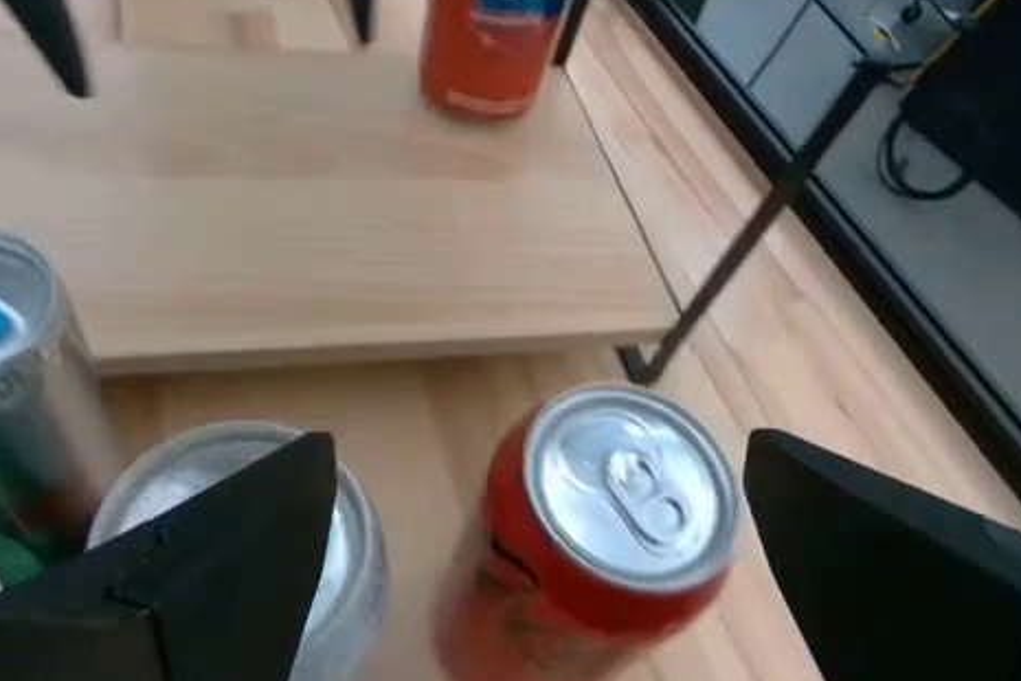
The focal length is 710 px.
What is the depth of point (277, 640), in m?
0.083
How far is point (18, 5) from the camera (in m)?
0.176
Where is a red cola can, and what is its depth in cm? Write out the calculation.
Pixel: (591, 559)
Edge pixels: (478, 515), (707, 603)
Size in pixels = √((707 - 478)² + (603 - 515)²) = 245 px
Physical size ≈ 5.6 cm
Depth = focal length × physical size / size in pixels = 710 × 5.6 / 245 = 16.2 cm
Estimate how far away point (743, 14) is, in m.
2.469
